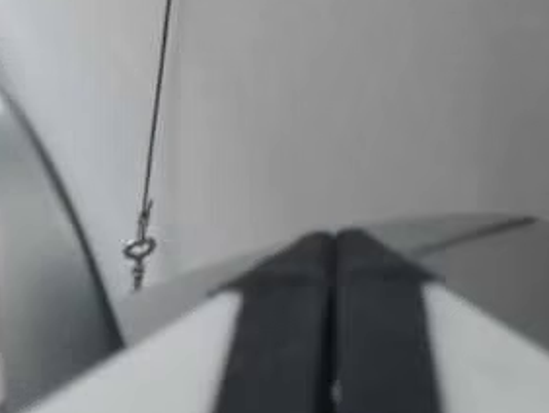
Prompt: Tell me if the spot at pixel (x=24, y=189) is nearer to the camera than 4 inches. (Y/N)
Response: N

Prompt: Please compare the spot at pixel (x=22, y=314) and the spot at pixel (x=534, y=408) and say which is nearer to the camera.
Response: The spot at pixel (x=534, y=408) is the nearer one.

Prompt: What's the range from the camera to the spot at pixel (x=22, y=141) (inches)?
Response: I'd estimate 5.8 inches.

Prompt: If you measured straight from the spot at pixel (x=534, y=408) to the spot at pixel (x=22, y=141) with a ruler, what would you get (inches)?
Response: 3.5 inches

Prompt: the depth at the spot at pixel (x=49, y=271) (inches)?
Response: 5.7 inches from the camera.

